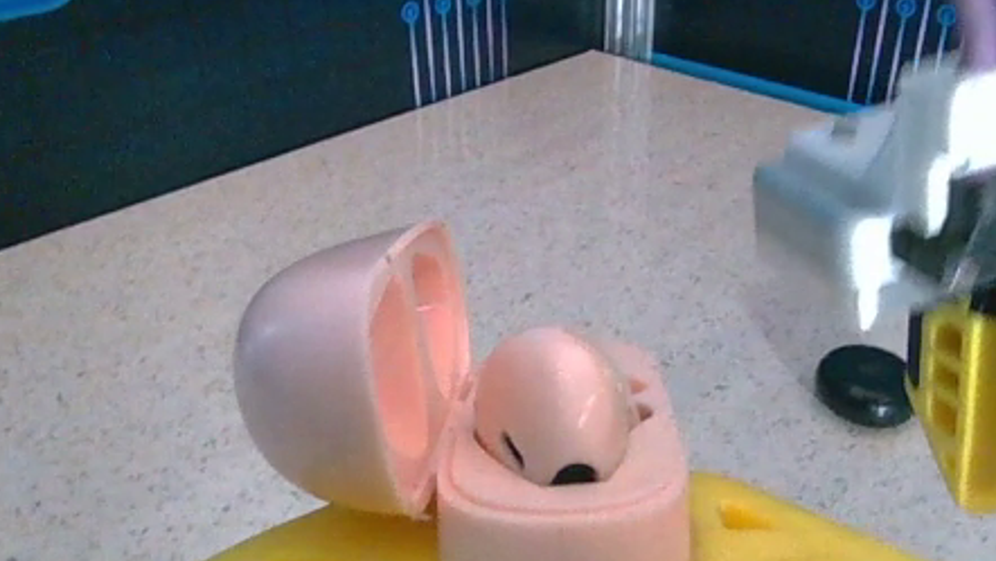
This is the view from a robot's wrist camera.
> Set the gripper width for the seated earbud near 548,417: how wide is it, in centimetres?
Looks like 1.4 cm.
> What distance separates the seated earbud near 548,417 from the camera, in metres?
It's about 0.066 m away.
